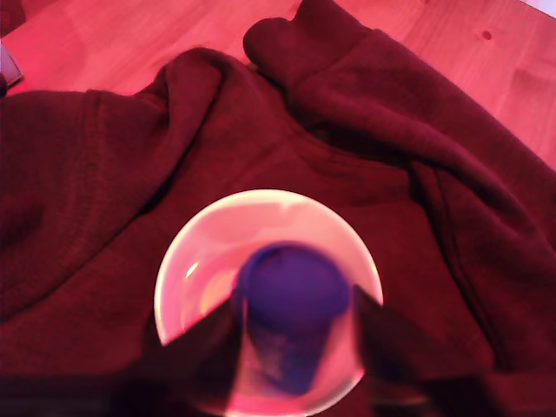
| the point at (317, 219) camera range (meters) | 0.161 |
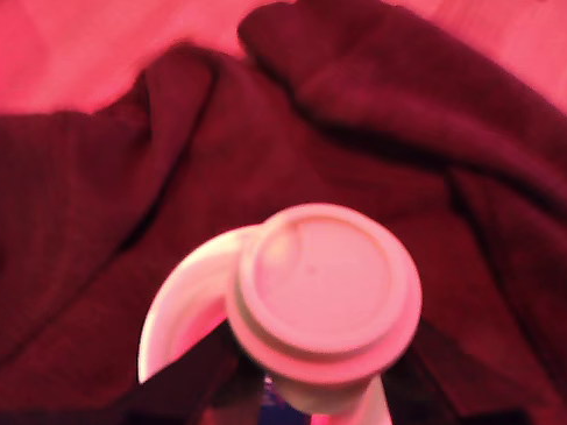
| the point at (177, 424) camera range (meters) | 0.072 |
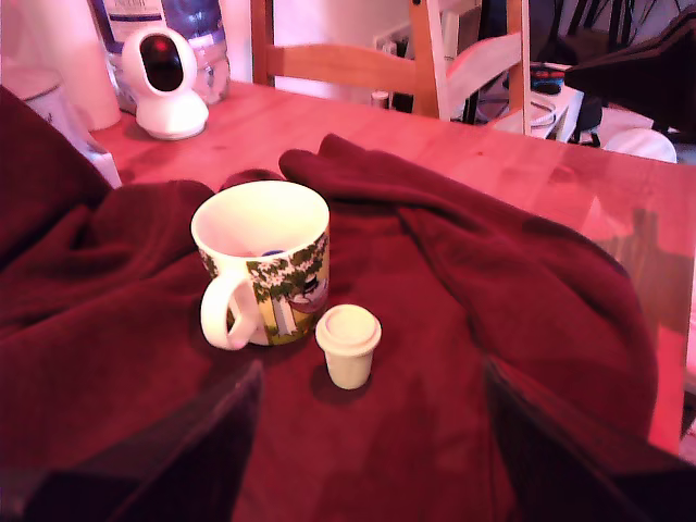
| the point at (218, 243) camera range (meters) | 0.315 |
